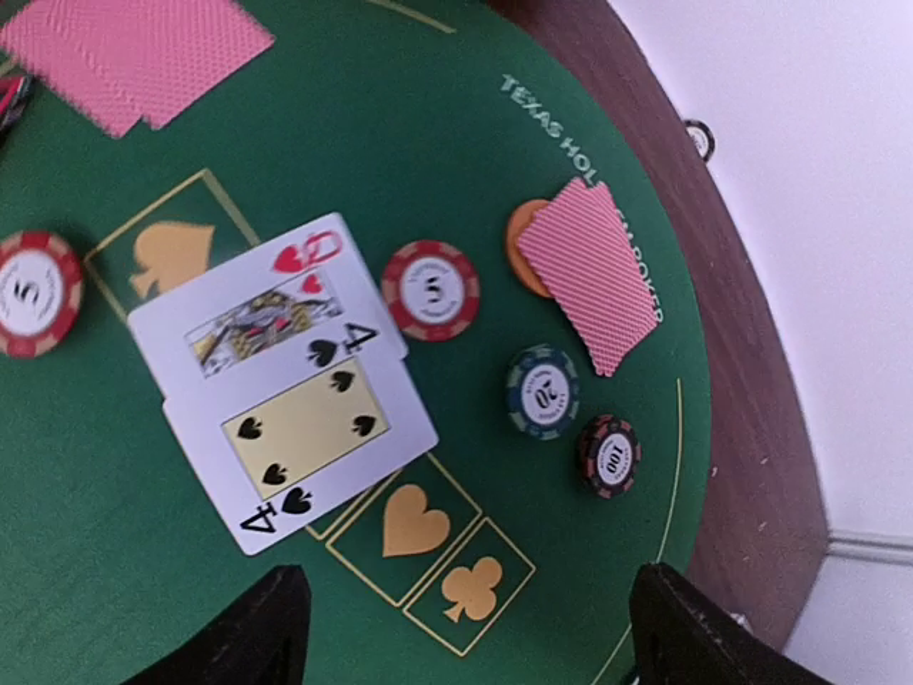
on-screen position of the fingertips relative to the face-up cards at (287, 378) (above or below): below
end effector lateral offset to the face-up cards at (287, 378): left: 2.5 inches
